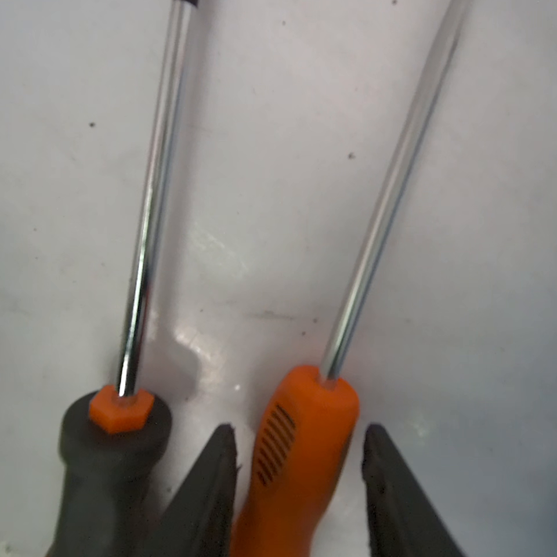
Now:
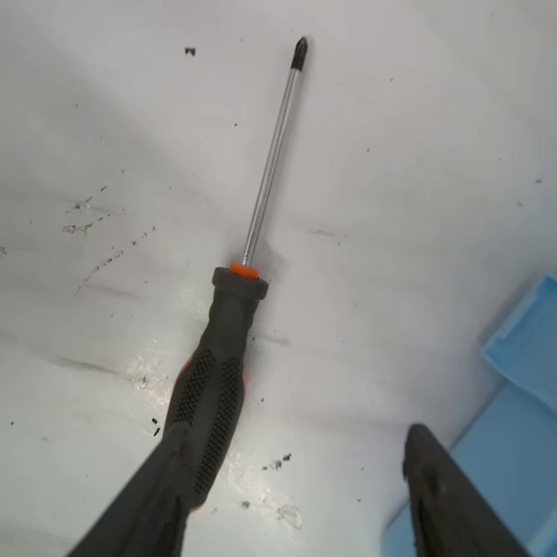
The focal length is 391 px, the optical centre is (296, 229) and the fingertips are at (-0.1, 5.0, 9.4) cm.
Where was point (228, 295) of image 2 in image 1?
[82, 483]
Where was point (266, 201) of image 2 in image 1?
[151, 272]
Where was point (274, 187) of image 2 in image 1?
[170, 238]
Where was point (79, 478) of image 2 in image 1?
out of view
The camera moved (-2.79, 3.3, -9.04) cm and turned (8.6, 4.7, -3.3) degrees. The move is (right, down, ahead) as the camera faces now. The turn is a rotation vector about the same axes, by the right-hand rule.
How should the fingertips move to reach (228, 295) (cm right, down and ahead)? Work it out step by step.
Match in image 1: (82, 483)
Lens distortion: small
Without the rotation = (82, 483) rotated by (-8.6, -4.7, 3.3) degrees = (-11, 578)
Shift in y = 578 - 295 = 283 px
Pixels from centre = 578 - 229 = 349 px
Depth = (focal length * move down - pixels from centre * move ahead) / shift = (391 * 3.3 - 349 * (-9.04)) / 283 = (1290.3 - (-3154.96)) / 283 = 4445.26 / 283 = 15.7 cm
Right of the camera ≈ -2.7 cm
Down from the camera ≈ 2.5 cm
From the fingertips = (right, down, depth) - fingertips = (-2.7, 2.5, 15.7) - (-0.1, 5.0, 9.4) = (-2.6, -2.5, 6.3) cm
Is that point where the fingertips would close? no
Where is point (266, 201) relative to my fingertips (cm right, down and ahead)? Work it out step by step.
Match in image 1: (151, 272)
Lens distortion: small
Without the rotation = (151, 272) rotated by (-8.6, -4.7, 3.3) degrees = (104, 325)
Shift in x = 104 - 266 = -162 px
Pixels from centre = 104 - 296 = -192 px
Depth = (focal length * move right - pixels from centre * move ahead) / shift = (391 * (-2.79) - (-192) * (-9.04)) / (-162) = (-1090.89 - 1735.68) / (-162) = -2826.57 / (-162) = 17.4 cm
Right of the camera = (x - centre x) * depth / focal length = (266 - 296) * 17.4 / 391 = -1.3 cm
Down from the camera = (y - centre y) * depth / focal length = (201 - 229) * 17.4 / 391 = -1.2 cm
From the fingertips = (right, down, depth) - fingertips = (-1.3, -1.2, 17.4) - (-0.1, 5.0, 9.4) = (-1.2, -6.2, 8.0) cm
Is that point where the fingertips would close? no
